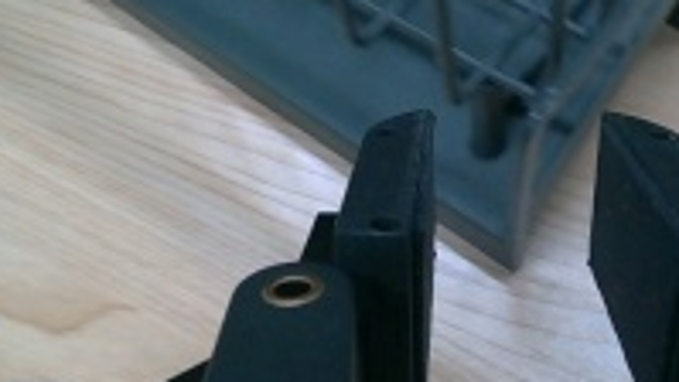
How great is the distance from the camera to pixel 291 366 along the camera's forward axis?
63 millimetres

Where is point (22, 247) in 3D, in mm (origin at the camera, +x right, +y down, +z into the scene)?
(-81, 14, 209)

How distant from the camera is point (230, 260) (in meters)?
0.195

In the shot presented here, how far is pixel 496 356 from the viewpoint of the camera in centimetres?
16.9

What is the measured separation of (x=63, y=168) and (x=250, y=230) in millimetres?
60

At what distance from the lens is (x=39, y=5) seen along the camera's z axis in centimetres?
25.5

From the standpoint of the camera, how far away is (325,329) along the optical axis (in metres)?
0.067

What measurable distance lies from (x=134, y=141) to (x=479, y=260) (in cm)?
10.4

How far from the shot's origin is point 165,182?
21.1cm

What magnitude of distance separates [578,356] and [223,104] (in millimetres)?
121

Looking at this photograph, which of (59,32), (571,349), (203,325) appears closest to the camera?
(571,349)

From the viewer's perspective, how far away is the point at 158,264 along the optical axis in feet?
0.651

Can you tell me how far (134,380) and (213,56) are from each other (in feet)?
0.291

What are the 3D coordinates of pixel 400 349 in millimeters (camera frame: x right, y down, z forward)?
(7, 16, 77)

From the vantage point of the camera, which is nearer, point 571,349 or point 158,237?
point 571,349

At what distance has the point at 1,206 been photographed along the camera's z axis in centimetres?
21.7

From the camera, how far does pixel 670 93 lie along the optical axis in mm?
194

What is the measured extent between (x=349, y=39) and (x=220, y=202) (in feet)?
0.181

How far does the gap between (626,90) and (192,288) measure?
4.99 inches

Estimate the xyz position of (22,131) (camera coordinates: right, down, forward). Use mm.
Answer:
(-90, -18, 229)

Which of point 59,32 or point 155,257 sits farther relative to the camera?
point 59,32

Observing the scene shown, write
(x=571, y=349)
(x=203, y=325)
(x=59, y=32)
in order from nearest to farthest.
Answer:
(x=571, y=349) < (x=203, y=325) < (x=59, y=32)
